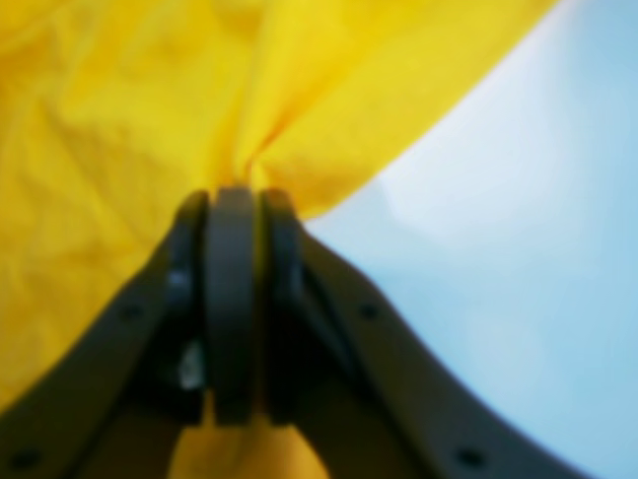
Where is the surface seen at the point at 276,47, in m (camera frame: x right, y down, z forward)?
(-0.011, -0.046, 0.135)

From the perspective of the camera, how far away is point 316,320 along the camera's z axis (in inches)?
3.24

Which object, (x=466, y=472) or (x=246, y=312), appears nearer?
(x=466, y=472)

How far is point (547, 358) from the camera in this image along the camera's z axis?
126 millimetres

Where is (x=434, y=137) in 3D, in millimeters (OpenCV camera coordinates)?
(26, -23, 132)

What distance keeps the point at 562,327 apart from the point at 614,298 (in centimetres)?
1.1

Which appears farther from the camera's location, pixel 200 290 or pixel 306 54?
pixel 306 54

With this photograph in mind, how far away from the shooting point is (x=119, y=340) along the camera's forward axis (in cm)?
7.1

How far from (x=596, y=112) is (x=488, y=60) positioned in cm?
2.5

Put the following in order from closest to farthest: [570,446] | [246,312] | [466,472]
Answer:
1. [466,472]
2. [246,312]
3. [570,446]

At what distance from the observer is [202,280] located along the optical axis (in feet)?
0.293

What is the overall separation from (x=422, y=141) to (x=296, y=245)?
5.4cm

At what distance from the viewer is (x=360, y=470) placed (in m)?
0.074

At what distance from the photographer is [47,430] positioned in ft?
0.186

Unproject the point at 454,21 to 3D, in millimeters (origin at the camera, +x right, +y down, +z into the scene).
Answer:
(29, -48, 130)

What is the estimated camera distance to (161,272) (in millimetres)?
84

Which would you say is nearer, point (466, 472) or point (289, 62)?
point (466, 472)

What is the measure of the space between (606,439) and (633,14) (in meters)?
0.086

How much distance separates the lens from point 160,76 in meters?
0.158

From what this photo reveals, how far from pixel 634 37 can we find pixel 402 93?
46 millimetres

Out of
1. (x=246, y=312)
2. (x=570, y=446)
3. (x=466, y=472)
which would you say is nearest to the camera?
(x=466, y=472)

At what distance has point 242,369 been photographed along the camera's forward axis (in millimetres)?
90

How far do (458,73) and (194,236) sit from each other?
0.239 feet
